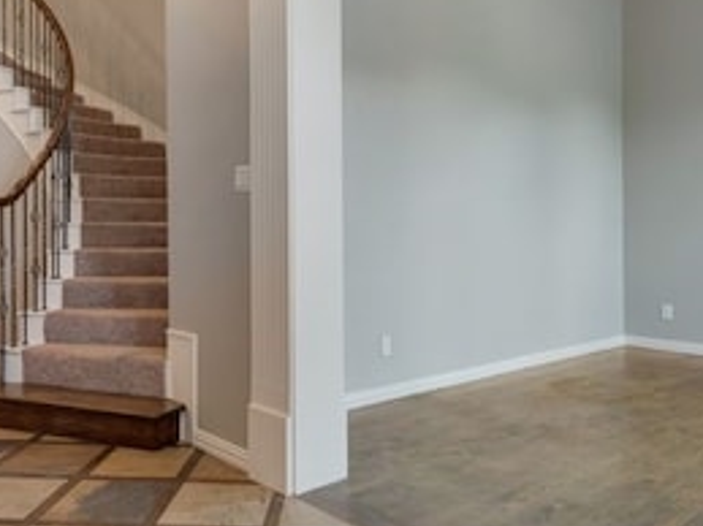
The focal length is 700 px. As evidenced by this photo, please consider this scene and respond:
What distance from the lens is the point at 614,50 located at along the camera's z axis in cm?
623

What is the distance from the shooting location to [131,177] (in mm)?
5240

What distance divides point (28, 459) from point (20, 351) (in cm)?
100

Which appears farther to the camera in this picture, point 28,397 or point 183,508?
point 28,397

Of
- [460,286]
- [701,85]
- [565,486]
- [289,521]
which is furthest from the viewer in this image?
[701,85]

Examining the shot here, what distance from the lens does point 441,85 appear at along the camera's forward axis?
186 inches

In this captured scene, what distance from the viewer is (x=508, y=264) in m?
5.24

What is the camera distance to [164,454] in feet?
10.3

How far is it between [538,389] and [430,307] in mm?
866

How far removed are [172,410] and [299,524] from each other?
1006 mm

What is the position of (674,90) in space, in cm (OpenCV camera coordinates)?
(262, -143, 600)

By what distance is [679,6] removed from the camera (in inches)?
235

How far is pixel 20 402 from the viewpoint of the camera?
11.1ft

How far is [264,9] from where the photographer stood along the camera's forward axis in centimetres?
276

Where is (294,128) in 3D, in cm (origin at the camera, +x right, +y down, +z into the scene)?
(-24, -53, 270)

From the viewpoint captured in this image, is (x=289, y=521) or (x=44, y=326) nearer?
(x=289, y=521)

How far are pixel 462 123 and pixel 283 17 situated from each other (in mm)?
2420

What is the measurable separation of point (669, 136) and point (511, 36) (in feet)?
5.74

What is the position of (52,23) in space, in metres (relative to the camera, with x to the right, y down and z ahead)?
(-2.45, -1.96, 5.41)

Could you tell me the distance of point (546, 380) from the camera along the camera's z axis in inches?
194

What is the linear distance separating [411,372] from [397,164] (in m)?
1.33

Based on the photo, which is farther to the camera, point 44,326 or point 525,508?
point 44,326

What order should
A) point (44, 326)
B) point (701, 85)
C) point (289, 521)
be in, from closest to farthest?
point (289, 521)
point (44, 326)
point (701, 85)
